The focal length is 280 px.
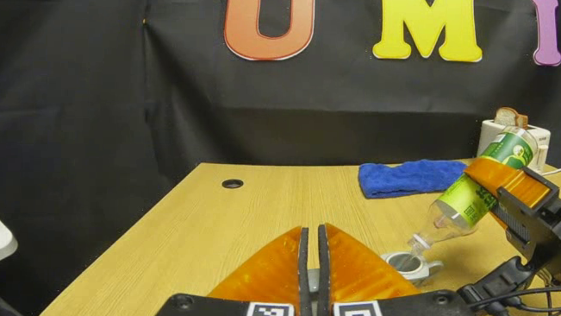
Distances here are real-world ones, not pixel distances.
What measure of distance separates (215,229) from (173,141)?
0.484m

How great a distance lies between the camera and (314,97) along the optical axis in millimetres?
726

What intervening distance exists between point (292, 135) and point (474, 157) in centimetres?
56.2

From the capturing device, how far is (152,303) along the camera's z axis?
27.6 cm

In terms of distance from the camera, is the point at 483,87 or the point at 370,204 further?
the point at 483,87

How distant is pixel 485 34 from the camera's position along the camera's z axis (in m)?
0.561

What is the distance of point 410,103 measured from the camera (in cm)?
67.7

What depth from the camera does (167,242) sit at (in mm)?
415

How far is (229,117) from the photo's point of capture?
2.565 feet

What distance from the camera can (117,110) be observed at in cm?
69.4

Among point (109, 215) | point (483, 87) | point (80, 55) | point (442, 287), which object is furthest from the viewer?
point (109, 215)

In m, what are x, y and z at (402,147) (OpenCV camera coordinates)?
(0.343, -0.026, 0.723)

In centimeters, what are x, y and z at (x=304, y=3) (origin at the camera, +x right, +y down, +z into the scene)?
(6.1, -49.9, 67.0)

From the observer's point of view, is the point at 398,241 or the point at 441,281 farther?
the point at 398,241

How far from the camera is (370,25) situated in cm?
64.8

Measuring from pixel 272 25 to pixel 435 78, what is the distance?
0.497 meters

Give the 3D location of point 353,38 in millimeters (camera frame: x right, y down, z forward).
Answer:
(198, -368, 668)

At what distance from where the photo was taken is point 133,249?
381 millimetres

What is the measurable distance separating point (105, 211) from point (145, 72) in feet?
1.626

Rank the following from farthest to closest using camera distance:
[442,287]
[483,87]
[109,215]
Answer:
1. [109,215]
2. [483,87]
3. [442,287]

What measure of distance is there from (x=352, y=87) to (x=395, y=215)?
0.404m

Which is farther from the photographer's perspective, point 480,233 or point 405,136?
point 405,136

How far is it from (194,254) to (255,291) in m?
0.346
